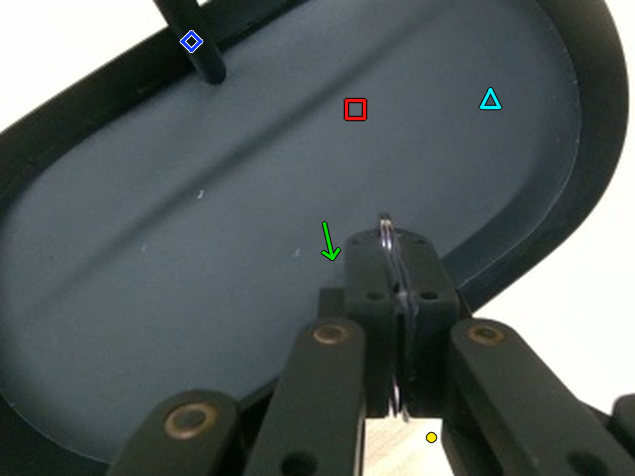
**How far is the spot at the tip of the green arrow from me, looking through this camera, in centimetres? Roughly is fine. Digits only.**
19

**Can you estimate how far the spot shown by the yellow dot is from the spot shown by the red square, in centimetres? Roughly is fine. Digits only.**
15

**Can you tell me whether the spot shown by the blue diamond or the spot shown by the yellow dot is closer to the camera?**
spot shown by the blue diamond

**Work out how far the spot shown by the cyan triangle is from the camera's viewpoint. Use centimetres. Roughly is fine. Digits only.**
20

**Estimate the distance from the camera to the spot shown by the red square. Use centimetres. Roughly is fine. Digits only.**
19

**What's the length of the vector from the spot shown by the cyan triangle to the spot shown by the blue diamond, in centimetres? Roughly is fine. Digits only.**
13

